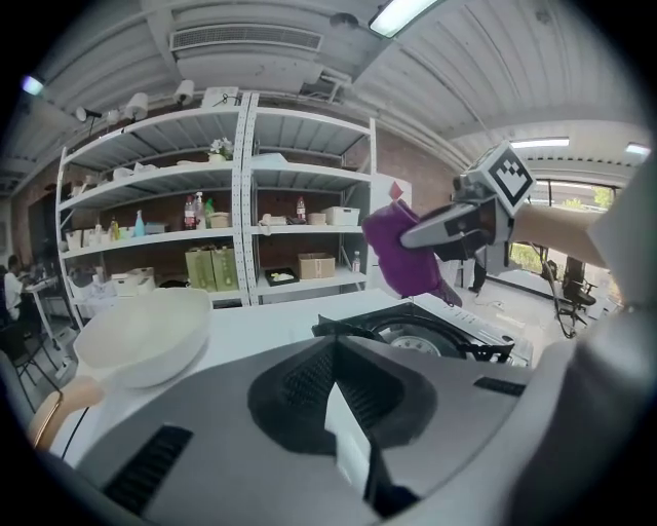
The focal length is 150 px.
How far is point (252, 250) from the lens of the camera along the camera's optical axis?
95.3 centimetres

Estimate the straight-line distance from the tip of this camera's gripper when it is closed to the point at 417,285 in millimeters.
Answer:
160

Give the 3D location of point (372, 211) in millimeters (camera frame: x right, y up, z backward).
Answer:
(343, 423, -1237)

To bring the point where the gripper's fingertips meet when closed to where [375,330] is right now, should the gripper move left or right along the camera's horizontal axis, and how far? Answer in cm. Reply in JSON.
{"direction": "right", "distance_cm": 5.8}

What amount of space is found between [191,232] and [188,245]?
2.483ft

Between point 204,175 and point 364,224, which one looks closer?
point 364,224

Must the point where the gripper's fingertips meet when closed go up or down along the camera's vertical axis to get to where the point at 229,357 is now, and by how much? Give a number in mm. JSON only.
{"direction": "down", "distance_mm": 131}

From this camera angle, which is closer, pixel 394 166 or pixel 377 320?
pixel 377 320

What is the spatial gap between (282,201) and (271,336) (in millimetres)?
1512

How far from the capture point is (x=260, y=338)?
306 mm

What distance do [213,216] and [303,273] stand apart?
75.2 cm

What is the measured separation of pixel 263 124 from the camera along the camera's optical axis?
928 mm

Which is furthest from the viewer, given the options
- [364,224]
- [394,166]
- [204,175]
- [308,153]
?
[394,166]

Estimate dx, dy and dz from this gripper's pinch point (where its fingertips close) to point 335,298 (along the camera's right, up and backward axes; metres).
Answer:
(0.006, -0.071, -0.405)

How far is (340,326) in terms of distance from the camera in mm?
210

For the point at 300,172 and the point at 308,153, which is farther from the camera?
the point at 308,153

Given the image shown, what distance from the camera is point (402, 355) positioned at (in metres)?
0.072

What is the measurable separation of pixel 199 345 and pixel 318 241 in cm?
162.8

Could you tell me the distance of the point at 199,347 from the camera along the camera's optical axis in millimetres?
211

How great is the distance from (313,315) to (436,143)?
3.185 m

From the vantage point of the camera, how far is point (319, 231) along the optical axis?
1.119 metres

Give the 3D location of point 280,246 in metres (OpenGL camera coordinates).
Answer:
(-0.546, 0.171, -1.636)

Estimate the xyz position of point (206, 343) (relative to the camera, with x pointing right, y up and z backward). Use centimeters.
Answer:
(-26.9, -17.8, -26.0)

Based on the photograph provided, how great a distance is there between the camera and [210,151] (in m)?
0.727

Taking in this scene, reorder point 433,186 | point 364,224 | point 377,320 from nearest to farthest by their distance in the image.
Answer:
1. point 364,224
2. point 377,320
3. point 433,186

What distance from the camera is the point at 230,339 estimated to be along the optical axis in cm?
28.7

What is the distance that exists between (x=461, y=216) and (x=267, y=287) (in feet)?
3.636
